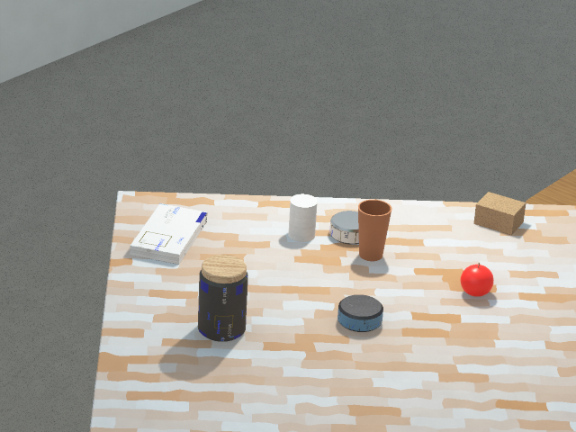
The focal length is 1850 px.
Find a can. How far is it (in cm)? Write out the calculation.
Position in the image: (360, 313)
Opposite edges: (337, 313), (382, 313)
Apparent span = 382 - 337 = 45 px
Physical span: about 8.4 cm
Distance from the camera = focal length * physical span / apparent span = 1850 * 8.4 / 45 = 345.3 cm
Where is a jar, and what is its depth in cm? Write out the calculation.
Position in the image: (222, 298)
Opposite edges: (221, 341), (224, 255)
Apparent span = sqrt((224 - 221)^2 + (341 - 255)^2) = 86 px
Physical span: about 16.0 cm
Distance from the camera = focal length * physical span / apparent span = 1850 * 16.0 / 86 = 344.2 cm
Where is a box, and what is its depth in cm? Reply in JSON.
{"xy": [168, 234], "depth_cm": 370.4}
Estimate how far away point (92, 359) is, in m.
5.016
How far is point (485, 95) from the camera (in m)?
6.571
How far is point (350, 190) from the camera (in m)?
5.916
